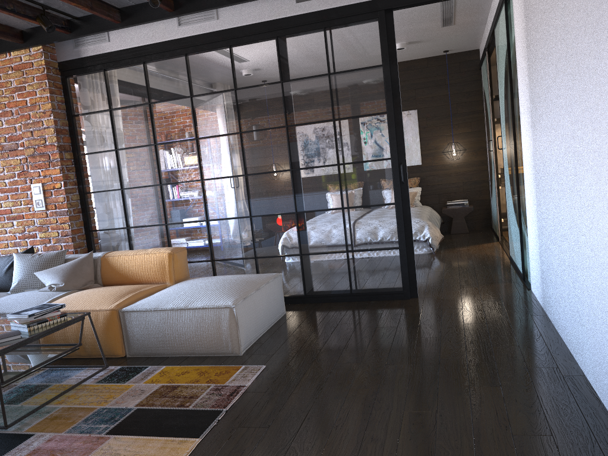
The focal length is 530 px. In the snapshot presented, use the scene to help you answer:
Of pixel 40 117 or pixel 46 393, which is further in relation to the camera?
pixel 40 117

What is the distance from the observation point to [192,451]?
7.49 feet

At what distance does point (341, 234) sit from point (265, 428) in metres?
2.34

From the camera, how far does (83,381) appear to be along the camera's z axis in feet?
10.6

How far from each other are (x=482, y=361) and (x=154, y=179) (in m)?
3.36

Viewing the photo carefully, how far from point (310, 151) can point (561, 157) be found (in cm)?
219

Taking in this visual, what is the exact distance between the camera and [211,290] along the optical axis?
3.77 meters

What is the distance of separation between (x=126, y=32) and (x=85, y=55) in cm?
48

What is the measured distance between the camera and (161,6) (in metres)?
4.27

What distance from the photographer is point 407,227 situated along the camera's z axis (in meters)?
4.41

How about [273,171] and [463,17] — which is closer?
[273,171]

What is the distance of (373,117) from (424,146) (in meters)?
4.23

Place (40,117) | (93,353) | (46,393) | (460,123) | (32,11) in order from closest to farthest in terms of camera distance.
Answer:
(46,393) < (93,353) < (32,11) < (40,117) < (460,123)

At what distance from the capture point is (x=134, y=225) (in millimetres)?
5060

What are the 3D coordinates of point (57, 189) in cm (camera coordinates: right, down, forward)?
(-234, -40, 500)

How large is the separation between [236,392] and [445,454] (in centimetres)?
123

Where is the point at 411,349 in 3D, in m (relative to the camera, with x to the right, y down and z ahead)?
(0.66, 0.73, 3.24)

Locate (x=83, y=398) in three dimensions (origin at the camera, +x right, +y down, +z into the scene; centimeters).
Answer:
(-126, 95, 301)

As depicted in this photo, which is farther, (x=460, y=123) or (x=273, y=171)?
(x=460, y=123)

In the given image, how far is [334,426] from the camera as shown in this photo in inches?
93.1

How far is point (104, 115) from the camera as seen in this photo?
4.99 meters

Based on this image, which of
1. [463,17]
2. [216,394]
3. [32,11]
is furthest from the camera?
[463,17]

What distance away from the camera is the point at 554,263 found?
3.19 meters
